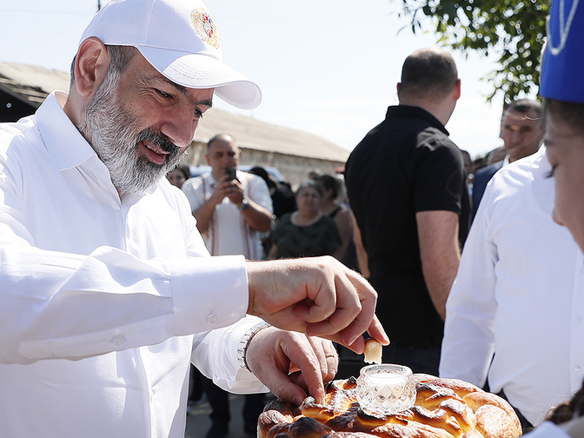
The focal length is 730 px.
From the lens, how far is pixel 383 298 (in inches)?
157

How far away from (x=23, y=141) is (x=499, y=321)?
1.72 metres

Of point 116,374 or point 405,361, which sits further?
point 405,361

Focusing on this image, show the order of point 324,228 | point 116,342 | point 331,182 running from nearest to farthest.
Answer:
point 116,342 → point 324,228 → point 331,182

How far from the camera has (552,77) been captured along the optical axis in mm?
951

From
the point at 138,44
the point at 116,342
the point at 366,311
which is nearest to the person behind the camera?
the point at 116,342

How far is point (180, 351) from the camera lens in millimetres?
2018

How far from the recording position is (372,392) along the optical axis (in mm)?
1580

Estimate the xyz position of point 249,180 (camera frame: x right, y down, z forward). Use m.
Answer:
(-0.39, -0.35, 6.71)

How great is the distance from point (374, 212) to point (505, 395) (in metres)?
1.48

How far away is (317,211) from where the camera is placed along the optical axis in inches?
293

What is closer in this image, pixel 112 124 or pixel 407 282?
pixel 112 124

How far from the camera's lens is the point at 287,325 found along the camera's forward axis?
1.53 meters

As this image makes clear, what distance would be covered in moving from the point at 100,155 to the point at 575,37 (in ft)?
4.63

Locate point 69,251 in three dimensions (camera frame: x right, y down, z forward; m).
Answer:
(-0.57, 0.08, 1.87)

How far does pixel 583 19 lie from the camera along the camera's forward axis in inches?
34.9

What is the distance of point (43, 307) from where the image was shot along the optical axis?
1313 millimetres

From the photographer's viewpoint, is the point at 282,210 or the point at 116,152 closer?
the point at 116,152

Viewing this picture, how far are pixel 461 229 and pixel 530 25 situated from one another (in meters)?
5.63

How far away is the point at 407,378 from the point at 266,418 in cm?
32

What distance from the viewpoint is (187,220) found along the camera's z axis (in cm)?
243

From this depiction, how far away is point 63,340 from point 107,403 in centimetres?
49

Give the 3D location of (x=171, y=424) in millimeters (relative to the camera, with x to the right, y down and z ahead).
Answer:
(-325, 556, 1954)
